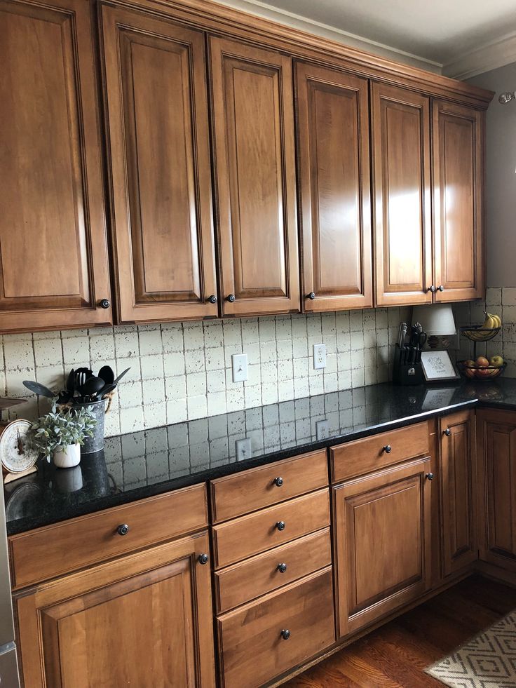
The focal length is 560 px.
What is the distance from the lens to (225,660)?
1766mm

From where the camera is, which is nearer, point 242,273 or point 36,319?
point 36,319

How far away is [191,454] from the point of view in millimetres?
1877

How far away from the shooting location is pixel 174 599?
1656mm

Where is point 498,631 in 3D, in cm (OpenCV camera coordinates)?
(99, 118, 229)

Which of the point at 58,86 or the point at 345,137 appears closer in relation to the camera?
the point at 58,86

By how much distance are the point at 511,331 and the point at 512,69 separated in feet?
4.48

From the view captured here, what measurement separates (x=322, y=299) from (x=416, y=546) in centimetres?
112

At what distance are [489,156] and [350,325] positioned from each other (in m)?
1.21

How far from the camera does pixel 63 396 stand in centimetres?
191

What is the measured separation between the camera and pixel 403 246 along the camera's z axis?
264cm

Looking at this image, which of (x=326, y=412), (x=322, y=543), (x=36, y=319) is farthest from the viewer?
(x=326, y=412)

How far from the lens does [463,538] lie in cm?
258

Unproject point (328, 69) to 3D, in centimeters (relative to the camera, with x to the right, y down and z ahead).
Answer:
(29, -113, 229)

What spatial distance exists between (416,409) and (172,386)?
1032 mm

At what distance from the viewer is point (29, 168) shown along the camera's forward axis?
1.61 meters

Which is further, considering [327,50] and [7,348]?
[327,50]

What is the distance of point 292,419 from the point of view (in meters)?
2.29

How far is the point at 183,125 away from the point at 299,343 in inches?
45.8

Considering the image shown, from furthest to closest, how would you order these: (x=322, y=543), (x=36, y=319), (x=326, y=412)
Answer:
1. (x=326, y=412)
2. (x=322, y=543)
3. (x=36, y=319)

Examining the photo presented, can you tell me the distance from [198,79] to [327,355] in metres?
1.41

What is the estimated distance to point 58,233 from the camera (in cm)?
166

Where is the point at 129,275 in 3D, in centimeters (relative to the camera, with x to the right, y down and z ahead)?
(-42, -22, 180)
